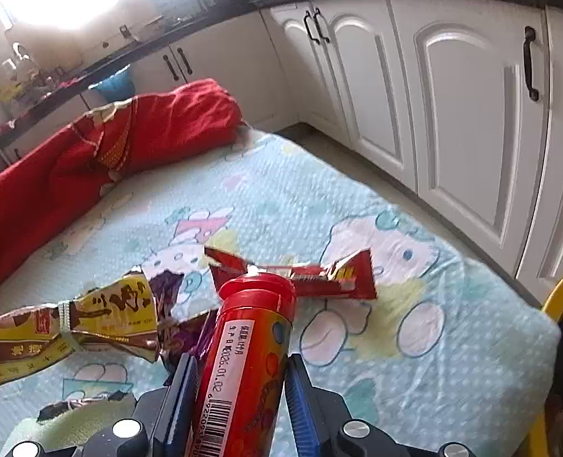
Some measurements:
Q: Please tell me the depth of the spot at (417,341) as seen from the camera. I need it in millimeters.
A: About 170 mm
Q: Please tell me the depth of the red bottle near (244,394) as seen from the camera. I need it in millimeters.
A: About 95 mm
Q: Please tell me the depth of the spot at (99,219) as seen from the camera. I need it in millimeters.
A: About 392 mm
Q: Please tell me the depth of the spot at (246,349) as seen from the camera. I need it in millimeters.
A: About 105 mm
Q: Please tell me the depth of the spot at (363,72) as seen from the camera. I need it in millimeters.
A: About 921 mm
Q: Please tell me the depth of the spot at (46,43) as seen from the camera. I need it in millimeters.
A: About 1334 mm
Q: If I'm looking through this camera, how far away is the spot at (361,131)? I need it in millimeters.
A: About 1138 mm
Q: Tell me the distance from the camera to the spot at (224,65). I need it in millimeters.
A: About 1354 mm
